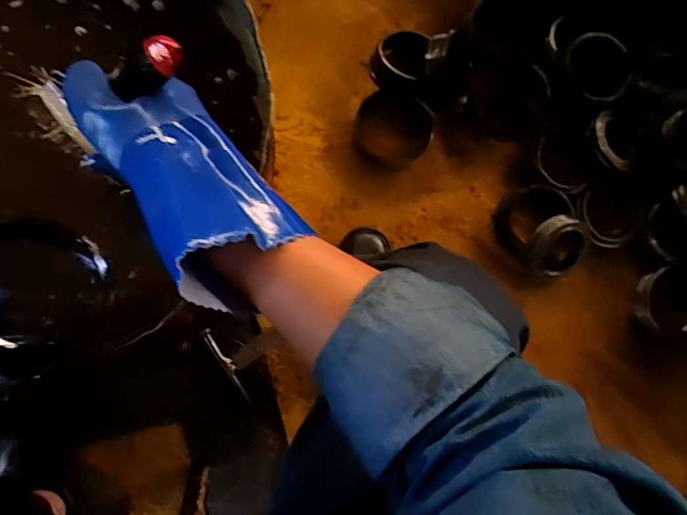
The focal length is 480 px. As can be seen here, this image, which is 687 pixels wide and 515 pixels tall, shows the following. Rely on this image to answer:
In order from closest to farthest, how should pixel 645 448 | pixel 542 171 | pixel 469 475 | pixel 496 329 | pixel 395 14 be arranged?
pixel 469 475, pixel 496 329, pixel 645 448, pixel 542 171, pixel 395 14

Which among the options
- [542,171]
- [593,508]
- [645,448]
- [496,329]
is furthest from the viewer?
[542,171]

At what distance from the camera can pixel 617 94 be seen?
0.78 meters

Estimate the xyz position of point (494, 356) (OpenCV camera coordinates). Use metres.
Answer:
(0.079, 0.051, 0.249)

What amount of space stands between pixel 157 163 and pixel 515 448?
24.1 cm

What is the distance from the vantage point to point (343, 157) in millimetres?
785

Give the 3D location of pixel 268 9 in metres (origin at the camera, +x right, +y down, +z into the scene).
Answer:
(-0.124, -0.409, 0.791)

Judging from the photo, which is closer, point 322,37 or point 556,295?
point 556,295

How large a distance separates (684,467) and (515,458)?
599 millimetres

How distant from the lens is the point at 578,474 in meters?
0.20

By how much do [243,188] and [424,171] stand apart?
549 millimetres

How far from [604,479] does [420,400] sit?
84 millimetres

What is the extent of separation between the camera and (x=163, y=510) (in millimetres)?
706

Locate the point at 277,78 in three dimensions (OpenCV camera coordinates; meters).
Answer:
(-0.108, -0.293, 0.783)

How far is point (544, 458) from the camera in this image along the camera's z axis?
0.674 ft

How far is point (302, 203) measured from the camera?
776 millimetres

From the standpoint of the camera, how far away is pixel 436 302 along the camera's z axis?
26.5 centimetres

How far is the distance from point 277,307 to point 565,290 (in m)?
0.58

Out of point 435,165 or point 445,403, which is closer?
point 445,403

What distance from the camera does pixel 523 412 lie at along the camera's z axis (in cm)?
23.0

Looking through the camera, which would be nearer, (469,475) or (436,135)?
(469,475)

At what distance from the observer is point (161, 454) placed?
72.6 cm

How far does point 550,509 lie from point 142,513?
2.270 feet
